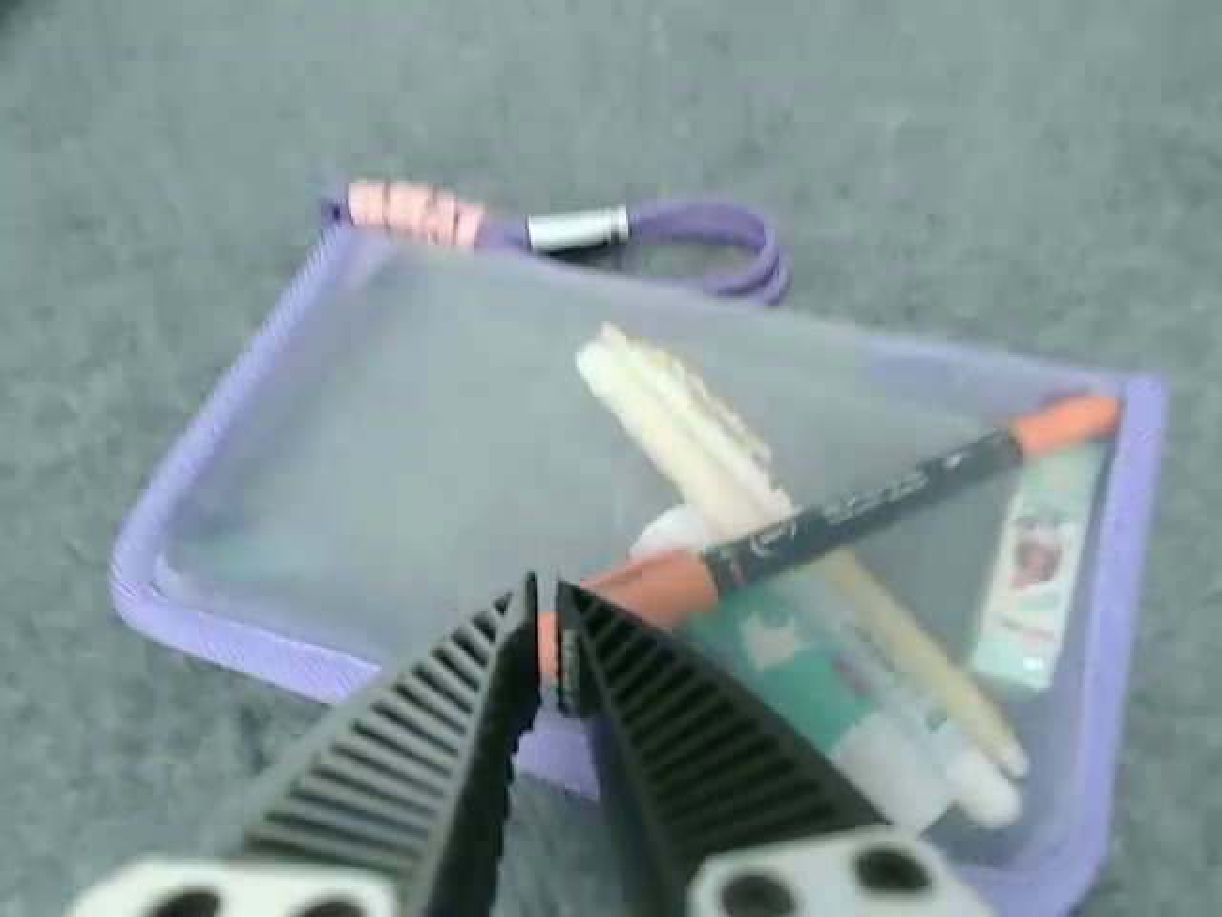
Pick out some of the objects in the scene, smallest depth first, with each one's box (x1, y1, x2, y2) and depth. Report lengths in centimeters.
- green and white tube: [634, 506, 1022, 831]; 19.6 cm
- clear purple zipper pouch: [113, 222, 1167, 917]; 23.5 cm

